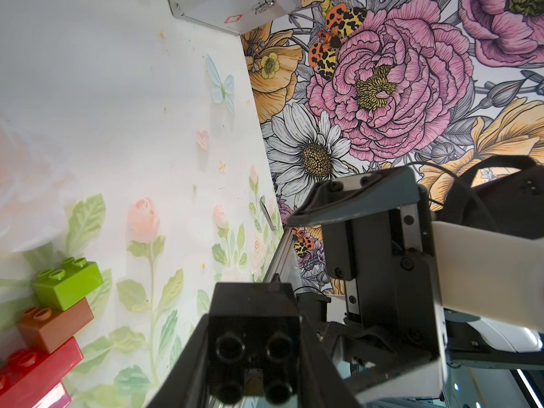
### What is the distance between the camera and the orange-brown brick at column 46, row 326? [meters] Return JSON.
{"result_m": 0.157}

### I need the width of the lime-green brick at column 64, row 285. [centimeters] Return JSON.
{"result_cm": 2.8}

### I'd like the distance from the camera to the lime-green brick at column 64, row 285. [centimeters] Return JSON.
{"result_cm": 16.8}

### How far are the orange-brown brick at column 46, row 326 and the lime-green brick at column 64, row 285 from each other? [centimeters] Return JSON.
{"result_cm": 2.5}

